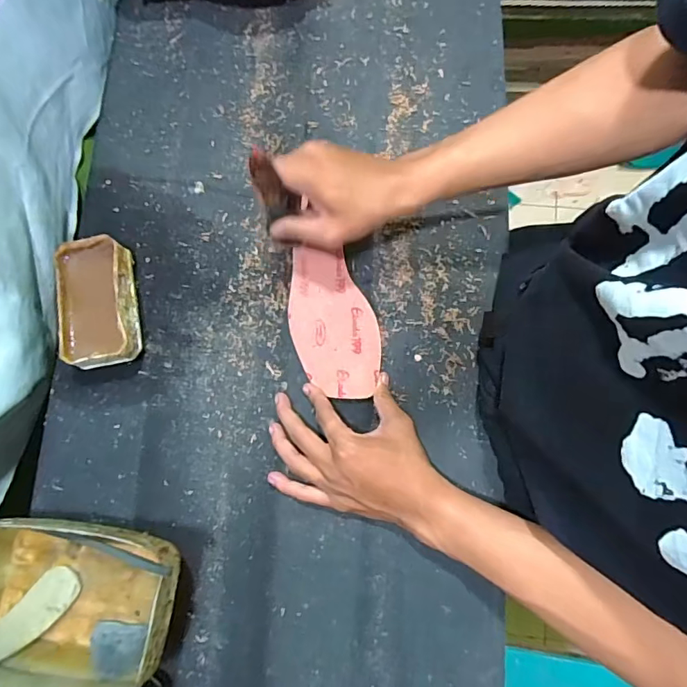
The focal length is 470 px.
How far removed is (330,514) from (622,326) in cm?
30.5

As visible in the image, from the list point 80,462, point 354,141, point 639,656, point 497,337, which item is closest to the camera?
point 639,656

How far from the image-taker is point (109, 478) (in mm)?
457

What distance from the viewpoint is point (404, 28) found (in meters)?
0.57

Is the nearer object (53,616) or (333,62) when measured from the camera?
(53,616)

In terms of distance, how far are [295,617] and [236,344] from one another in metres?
0.27

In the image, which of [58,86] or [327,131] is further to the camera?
[58,86]

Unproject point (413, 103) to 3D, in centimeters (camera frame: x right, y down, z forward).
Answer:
(8.0, -27.7, 54.3)

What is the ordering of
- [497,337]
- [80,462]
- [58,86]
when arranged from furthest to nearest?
[58,86], [80,462], [497,337]

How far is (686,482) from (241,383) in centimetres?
39.0

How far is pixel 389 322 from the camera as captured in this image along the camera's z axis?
1.631 ft

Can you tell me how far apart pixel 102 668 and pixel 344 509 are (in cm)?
24.1

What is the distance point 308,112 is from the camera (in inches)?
21.47

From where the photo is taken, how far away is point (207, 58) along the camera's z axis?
1.876ft

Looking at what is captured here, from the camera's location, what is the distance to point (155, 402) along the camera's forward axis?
482 mm

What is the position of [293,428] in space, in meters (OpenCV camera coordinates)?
(-0.047, 0.080, 0.446)

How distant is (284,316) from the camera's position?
19.68 inches

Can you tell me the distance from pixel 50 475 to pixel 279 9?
612 mm

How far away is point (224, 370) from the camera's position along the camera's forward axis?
0.51 m

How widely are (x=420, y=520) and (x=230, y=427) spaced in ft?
0.71

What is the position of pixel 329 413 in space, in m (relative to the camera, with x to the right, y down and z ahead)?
(-0.013, 0.065, 0.435)

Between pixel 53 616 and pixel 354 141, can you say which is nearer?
pixel 53 616

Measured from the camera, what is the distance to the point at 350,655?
1.408ft
